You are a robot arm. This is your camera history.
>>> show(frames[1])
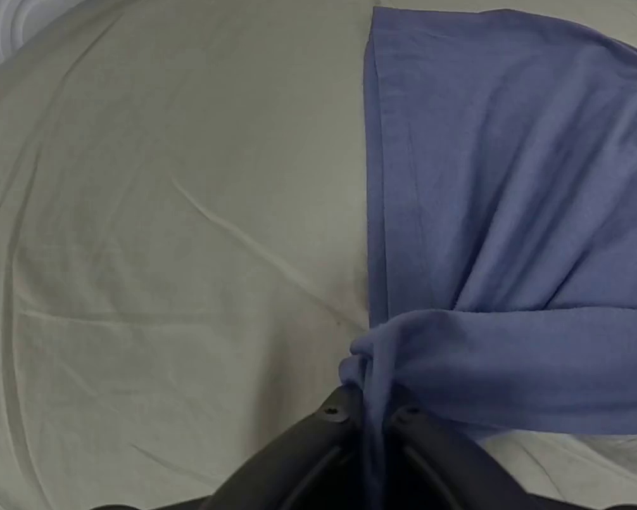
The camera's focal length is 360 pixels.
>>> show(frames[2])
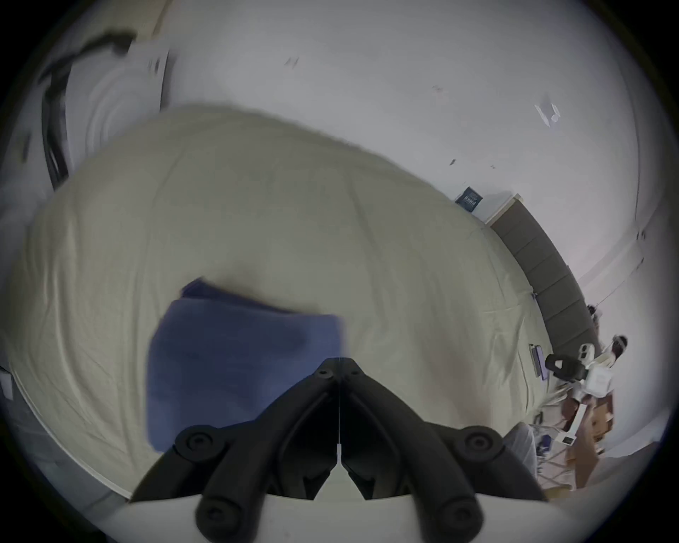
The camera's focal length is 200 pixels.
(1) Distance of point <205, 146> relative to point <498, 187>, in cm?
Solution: It's about 158.4 cm.
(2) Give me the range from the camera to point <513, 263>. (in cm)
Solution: Point <513, 263> sits about 88.5 cm away.
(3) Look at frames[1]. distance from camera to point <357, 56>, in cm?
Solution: The camera is 29.3 cm from point <357, 56>.
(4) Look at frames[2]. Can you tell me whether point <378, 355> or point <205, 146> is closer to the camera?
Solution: It's point <378, 355>.
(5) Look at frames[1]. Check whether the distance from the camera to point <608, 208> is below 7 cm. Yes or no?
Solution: No.
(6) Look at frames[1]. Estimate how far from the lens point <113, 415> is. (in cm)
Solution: Roughly 14.6 cm.
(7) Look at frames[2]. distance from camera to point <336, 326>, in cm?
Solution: Looks like 26.9 cm.
